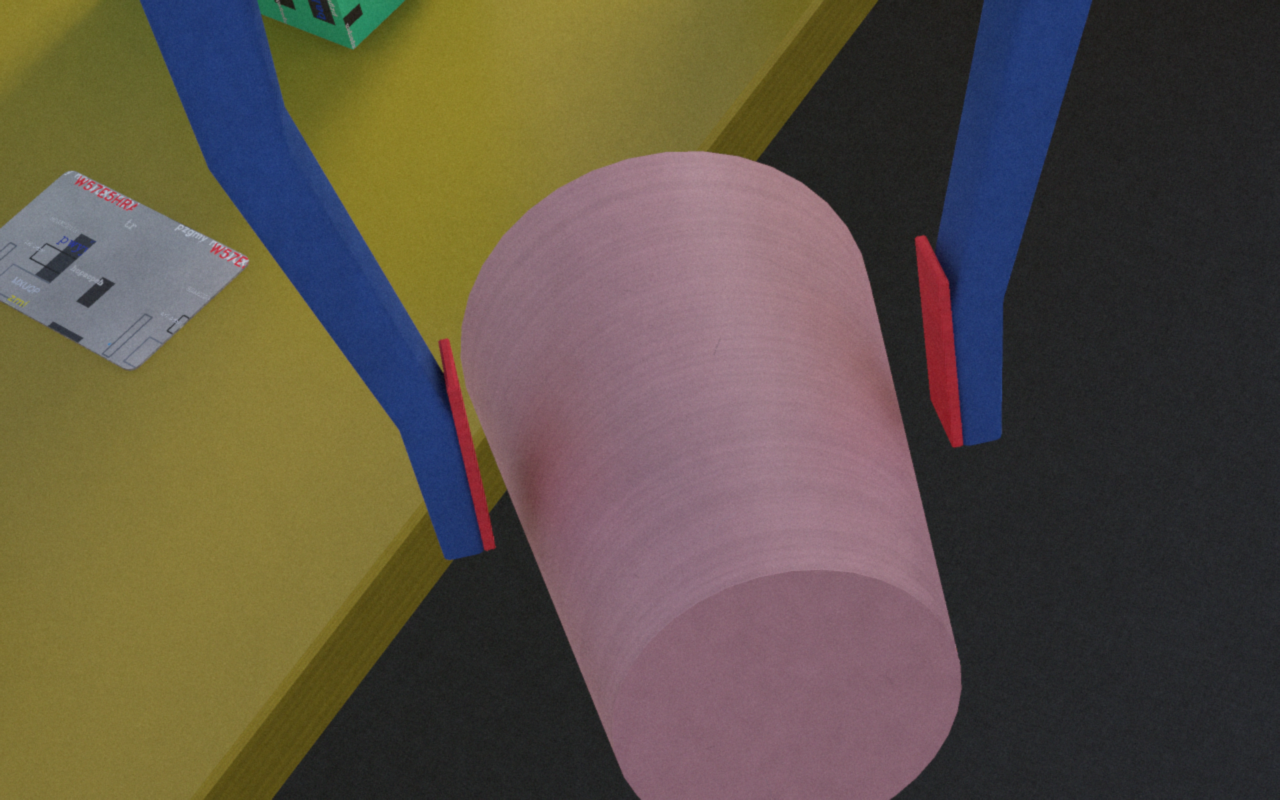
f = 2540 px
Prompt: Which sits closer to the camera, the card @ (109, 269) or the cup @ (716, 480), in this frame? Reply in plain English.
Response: the cup

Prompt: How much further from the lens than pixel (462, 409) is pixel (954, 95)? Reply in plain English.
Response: Pixel (954, 95) sits 140.1 cm further back.

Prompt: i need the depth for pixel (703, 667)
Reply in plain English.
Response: 35.3 cm, roughly.

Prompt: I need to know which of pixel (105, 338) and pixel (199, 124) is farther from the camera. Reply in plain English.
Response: I think pixel (105, 338).

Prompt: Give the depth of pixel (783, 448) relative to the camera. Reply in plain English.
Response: Looks like 36.5 cm.

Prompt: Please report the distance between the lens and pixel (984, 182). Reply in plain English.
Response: Depth: 36.6 cm.

